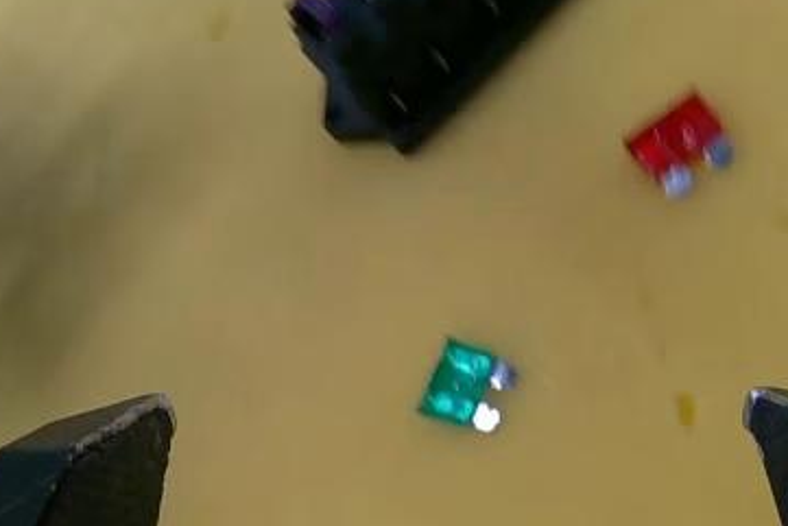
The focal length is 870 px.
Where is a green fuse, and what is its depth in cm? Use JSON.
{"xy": [470, 372], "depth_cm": 19.7}
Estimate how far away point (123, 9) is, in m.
0.36
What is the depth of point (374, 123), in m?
0.23
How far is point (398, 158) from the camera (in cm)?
24.0
